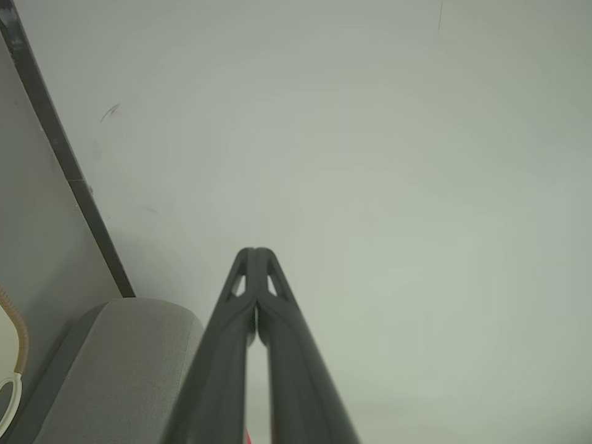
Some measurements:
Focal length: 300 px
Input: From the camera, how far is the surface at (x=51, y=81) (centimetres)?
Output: 50.3 cm
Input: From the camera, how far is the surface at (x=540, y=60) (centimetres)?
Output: 53.8 cm
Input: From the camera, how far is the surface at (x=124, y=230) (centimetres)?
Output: 63.9 cm
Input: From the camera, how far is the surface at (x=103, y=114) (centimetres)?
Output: 53.4 cm
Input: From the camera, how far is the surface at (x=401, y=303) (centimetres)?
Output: 76.1 cm
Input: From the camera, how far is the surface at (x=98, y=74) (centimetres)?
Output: 50.5 cm
